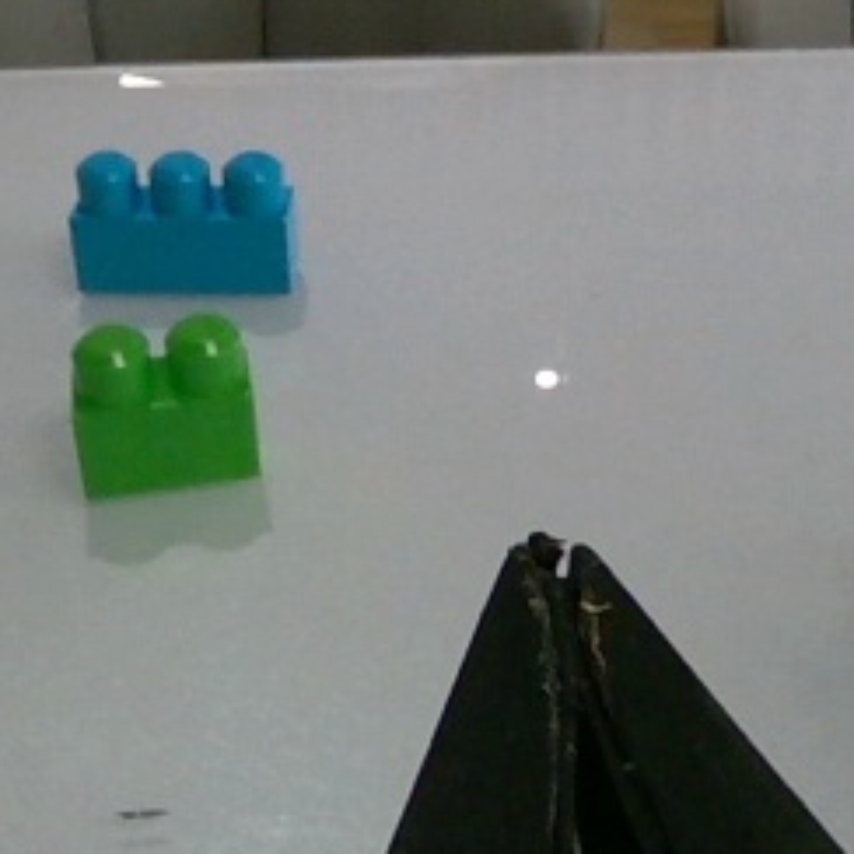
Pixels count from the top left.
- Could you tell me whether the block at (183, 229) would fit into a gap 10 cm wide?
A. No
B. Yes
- B
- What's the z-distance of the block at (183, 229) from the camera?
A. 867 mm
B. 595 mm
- B
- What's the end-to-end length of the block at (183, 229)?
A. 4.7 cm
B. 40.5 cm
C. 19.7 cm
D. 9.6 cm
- D
